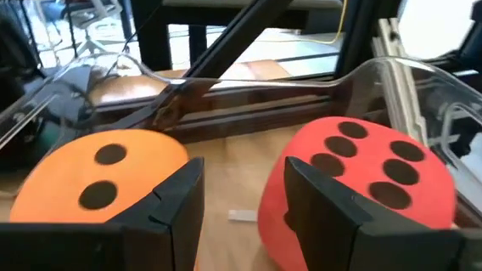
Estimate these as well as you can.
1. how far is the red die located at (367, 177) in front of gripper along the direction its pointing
2.1cm.
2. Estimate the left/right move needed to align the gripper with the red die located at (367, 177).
6.4cm right.
